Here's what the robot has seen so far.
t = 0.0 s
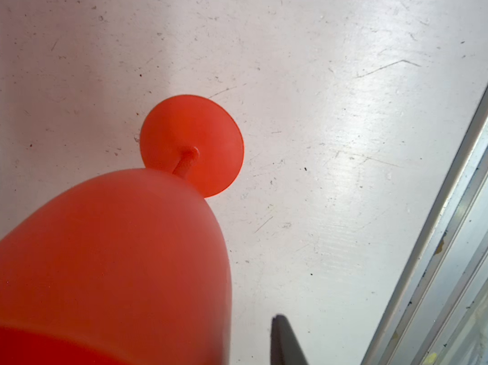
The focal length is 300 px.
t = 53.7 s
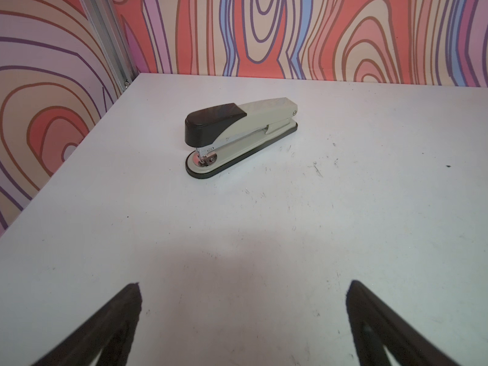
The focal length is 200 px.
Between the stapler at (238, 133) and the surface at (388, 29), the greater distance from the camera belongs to the surface at (388, 29).
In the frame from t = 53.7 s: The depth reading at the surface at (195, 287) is 16.4 centimeters.
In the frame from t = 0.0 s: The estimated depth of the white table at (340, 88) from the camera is 19.1 centimeters.
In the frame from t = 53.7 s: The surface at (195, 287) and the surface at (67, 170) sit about 20.9 centimeters from each other.
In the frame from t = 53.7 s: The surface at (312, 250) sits 18.3 centimeters from the camera.
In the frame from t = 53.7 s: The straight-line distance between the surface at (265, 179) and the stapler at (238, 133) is 5.6 centimeters.
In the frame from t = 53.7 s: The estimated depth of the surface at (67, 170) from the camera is 23.9 centimeters.
